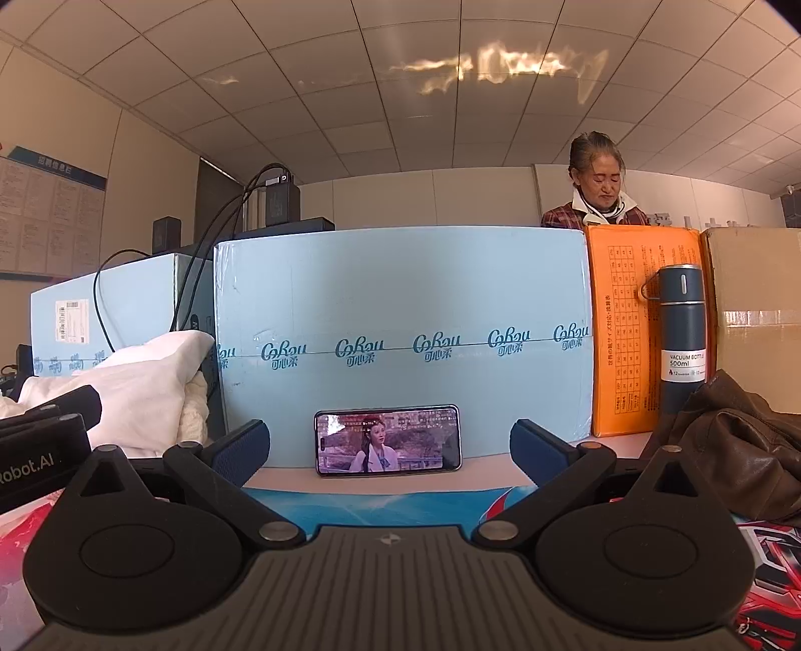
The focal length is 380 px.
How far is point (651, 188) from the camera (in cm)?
352.6
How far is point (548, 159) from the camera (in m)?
3.670
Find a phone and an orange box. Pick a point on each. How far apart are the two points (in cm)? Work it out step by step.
Phone: pixel (410, 439), depth ~ 40.6 cm
Orange box: pixel (627, 256), depth ~ 42.7 cm
Gap in the image plane ~ 37.5 cm
Depth gap = 42.7 - 40.6 = 2.1 cm
Total distance = sqrt(gap in the image plane**2 + depth gap**2) = sqrt(37.5**2 + 2.1**2) = 37.6 cm
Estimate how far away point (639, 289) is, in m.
0.424
